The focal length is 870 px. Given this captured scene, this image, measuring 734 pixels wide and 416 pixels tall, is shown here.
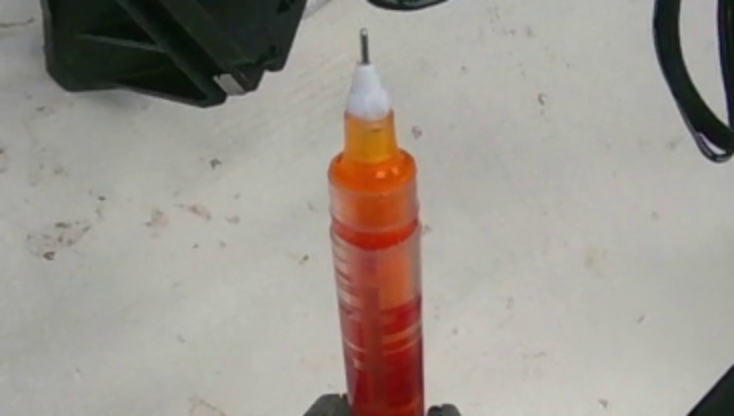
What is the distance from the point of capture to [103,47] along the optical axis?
0.288 metres

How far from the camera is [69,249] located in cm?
30.7

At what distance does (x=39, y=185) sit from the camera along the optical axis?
0.308m

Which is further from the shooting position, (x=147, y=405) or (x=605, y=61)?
(x=605, y=61)

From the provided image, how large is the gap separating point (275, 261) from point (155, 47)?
0.101 m

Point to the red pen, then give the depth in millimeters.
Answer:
(377, 259), 93 millimeters

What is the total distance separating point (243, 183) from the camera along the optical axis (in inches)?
13.55

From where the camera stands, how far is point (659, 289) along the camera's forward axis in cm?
43.8

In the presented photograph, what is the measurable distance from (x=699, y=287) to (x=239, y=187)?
0.257 meters

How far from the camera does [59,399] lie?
293 millimetres

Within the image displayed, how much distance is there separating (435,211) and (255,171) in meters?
0.083

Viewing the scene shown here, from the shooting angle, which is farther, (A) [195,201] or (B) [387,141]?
(A) [195,201]

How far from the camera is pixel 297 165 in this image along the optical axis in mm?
357

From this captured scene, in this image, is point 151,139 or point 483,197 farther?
point 483,197

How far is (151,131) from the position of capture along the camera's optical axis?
1.090 feet

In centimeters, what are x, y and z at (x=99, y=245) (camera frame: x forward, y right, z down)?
(31.2, -9.4, 1.4)

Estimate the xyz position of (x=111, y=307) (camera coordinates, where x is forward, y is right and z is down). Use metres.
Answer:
(0.309, -0.090, 0.035)

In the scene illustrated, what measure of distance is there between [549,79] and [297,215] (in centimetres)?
15.8
